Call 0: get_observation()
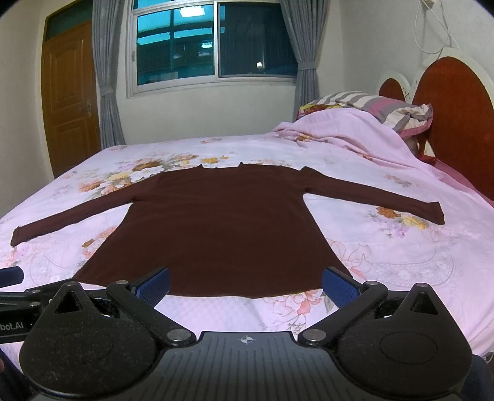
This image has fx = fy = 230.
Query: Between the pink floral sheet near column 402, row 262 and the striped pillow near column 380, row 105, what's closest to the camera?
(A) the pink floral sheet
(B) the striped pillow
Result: A
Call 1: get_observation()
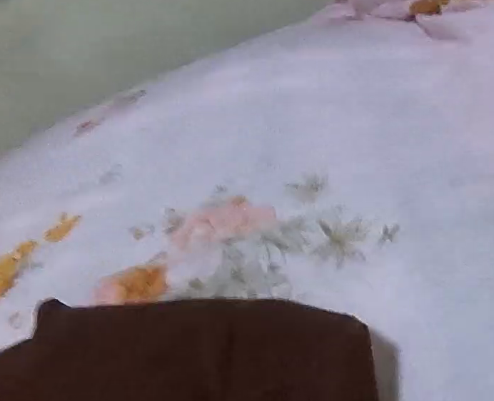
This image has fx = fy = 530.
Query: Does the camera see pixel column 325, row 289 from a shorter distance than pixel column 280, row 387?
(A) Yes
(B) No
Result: B
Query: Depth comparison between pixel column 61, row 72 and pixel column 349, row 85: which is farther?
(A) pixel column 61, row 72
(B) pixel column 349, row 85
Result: A
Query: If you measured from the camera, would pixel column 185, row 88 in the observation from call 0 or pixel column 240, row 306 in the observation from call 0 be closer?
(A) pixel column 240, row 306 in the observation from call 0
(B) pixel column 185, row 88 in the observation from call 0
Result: A
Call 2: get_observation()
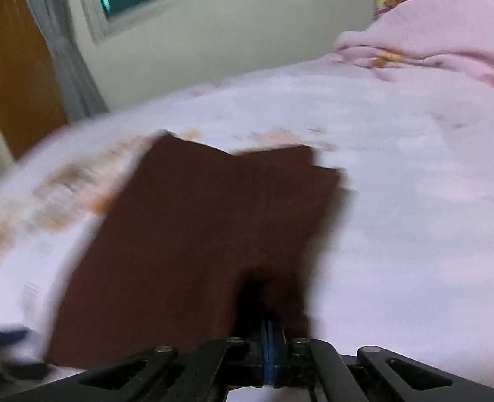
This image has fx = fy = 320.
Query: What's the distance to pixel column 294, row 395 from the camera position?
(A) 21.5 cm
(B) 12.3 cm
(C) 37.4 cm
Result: B
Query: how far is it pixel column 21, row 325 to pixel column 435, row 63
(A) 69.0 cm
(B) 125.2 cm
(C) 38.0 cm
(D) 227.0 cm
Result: A
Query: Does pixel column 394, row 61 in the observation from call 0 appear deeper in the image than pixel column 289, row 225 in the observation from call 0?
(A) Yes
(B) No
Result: A
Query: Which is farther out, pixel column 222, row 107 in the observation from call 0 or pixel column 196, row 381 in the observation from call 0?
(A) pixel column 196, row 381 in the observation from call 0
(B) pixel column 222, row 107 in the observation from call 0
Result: B
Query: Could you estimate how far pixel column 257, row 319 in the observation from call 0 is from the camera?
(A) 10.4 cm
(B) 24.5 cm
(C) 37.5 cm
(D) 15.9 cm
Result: B
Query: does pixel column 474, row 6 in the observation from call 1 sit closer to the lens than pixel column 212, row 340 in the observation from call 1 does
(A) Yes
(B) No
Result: B
